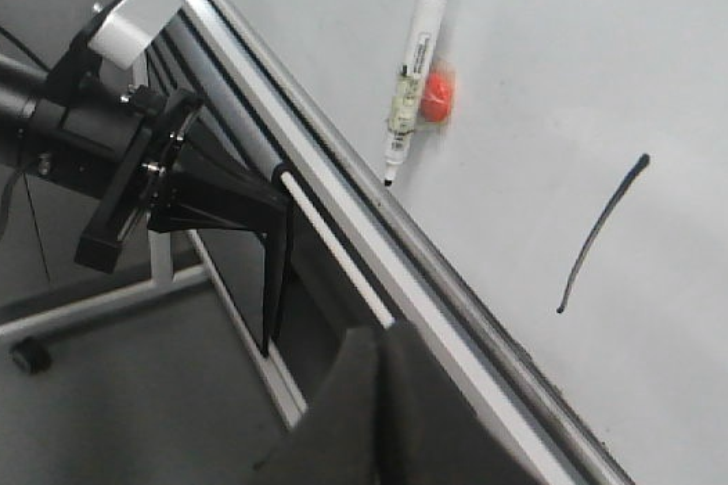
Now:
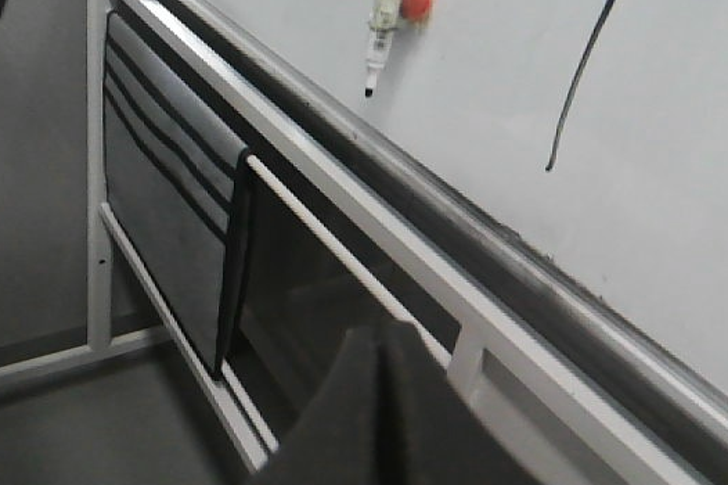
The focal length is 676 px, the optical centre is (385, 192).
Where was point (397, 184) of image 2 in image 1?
[419, 262]
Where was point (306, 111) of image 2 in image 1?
[334, 155]
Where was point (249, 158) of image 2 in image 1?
[284, 175]
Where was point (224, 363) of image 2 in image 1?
[271, 343]
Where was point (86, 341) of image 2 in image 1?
[151, 276]
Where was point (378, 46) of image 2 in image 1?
[396, 146]
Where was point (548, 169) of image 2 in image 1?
[559, 312]
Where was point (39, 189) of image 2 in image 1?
hidden
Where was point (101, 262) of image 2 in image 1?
hidden
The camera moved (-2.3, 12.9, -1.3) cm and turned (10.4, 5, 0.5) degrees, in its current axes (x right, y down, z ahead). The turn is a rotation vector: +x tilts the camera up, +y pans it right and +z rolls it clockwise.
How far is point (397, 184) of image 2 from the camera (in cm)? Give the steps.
In image 1: (419, 262)
Lens distortion: small
With the camera's turn undone = (419, 262) rotated by (-10.4, -5, -0.5) degrees = (361, 390)
Disparity in y = 390 − 184 = 206 px
Pixels from centre = 390 − 192 = 198 px
Depth = (focal length × move down − pixels from centre × move ahead) ÷ disparity = (676 × 12.9 − 198 × (-1.3)) ÷ 206 = (8720.4 − (-257.4)) ÷ 206 = 8977.8 ÷ 206 = 43.6 cm
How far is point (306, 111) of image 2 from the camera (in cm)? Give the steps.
In image 1: (334, 155)
Lens distortion: small
With the camera's turn undone = (334, 155) rotated by (-10.4, -5, -0.5) degrees = (274, 279)
Disparity in y = 279 − 111 = 168 px
Pixels from centre = 279 − 192 = 87 px
Depth = (focal length × move down − pixels from centre × move ahead) ÷ disparity = (676 × 12.9 − 87 × (-1.3)) ÷ 168 = (8720.4 − (-113.1)) ÷ 168 = 8833.5 ÷ 168 = 52.6 cm
